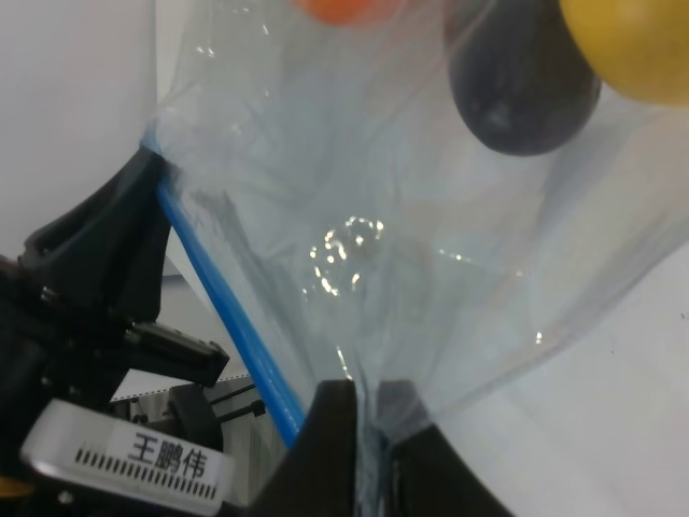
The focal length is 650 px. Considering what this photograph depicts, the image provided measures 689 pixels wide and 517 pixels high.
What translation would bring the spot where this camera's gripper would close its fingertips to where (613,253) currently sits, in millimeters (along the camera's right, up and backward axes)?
(94, 34, -119)

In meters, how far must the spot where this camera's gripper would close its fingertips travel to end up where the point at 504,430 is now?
0.200

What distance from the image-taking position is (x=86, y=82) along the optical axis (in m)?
0.836

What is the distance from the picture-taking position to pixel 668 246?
220 mm

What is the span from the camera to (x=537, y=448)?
28.2cm

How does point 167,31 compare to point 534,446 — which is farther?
point 167,31

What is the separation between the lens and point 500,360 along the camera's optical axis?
0.279 metres

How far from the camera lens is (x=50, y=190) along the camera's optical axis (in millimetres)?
869

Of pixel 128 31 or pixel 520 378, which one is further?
pixel 128 31

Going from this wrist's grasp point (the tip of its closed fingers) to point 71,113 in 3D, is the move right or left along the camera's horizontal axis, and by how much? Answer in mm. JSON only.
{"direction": "left", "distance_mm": 352}

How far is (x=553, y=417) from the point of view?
0.893 ft

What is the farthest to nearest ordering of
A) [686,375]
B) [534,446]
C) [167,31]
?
[167,31]
[534,446]
[686,375]

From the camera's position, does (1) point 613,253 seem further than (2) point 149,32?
No

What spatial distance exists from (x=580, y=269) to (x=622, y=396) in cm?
15.0

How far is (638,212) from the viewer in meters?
0.230

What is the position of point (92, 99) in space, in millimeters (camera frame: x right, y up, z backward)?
(-324, 211, -848)

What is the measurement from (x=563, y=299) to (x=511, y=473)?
9.2cm

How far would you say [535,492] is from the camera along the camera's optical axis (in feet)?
0.936

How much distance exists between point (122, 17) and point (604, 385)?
30.66 inches

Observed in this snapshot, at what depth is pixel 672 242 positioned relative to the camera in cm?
21.9

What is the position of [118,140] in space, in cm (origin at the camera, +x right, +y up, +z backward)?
(-30.3, 16.5, -88.5)

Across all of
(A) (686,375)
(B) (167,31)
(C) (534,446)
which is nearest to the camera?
(A) (686,375)

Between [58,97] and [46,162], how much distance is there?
0.282 ft

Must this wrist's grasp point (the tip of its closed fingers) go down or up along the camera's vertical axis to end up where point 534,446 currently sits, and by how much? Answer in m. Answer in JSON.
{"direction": "down", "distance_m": 0.049}

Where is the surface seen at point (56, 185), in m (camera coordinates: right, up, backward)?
(-0.380, 0.102, -0.870)

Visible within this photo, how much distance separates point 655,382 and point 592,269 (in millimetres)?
45
